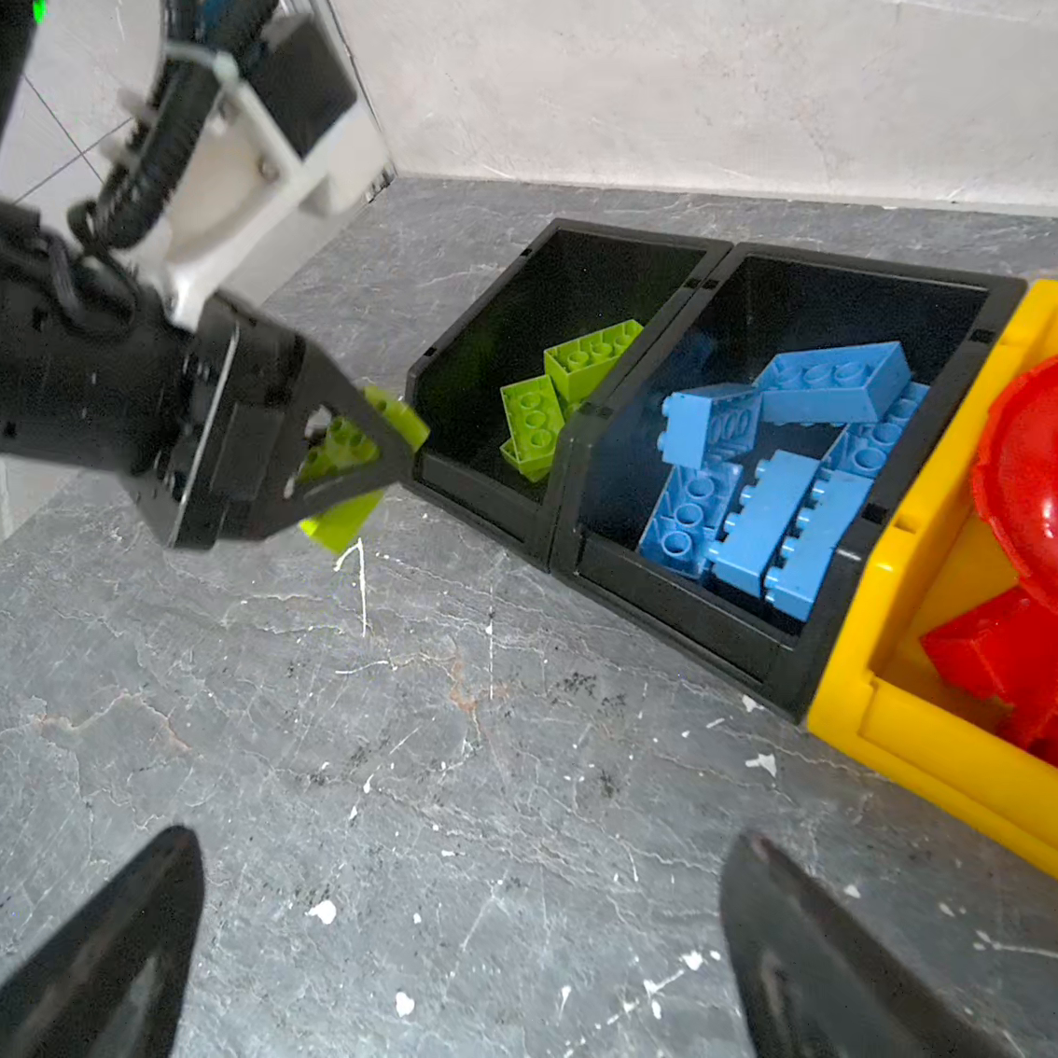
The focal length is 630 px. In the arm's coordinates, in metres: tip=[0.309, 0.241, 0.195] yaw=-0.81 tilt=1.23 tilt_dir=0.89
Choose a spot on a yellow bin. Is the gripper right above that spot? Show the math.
Yellow bin: pixel (1042, 812)
Where the gripper would land: (626, 1001)
Gap right in the picture ≈ 0.133 m
Gap up in the picture ≈ 0.032 m
Picture right, in the arm's axes = (cos(yaw), sin(yaw)) = (cos(-0.81), sin(-0.81)) = (0.689, -0.724)
Picture up, in the arm's axes = (-sin(yaw), cos(yaw)) = (0.724, 0.689)
Move = gap right × picture right + gap up × picture up = 0.133 × (0.689, -0.724) + 0.032 × (0.724, 0.689) = (0.115, -0.074) m
New position = tip + move = (0.309, 0.241) + (0.115, -0.074) = (0.424, 0.167) m
Length of the move = √(0.115² + (-0.074)²) = 0.137 m
Lined up (within 0.02 m)? 0.137 ≥ 0.02, so no
